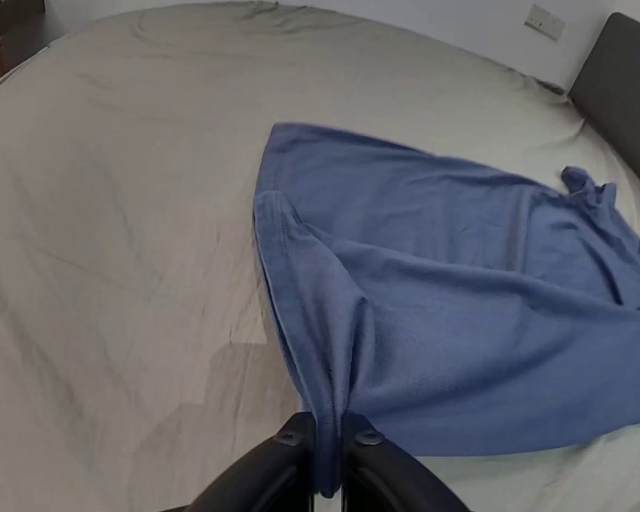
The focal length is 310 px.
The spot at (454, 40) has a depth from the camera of 0.930 m.
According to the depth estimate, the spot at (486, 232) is 0.306 m from the camera.
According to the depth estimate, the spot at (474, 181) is 0.358 m from the camera.
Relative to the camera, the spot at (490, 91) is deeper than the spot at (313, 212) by 0.367 m.
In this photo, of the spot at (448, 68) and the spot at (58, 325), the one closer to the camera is the spot at (58, 325).
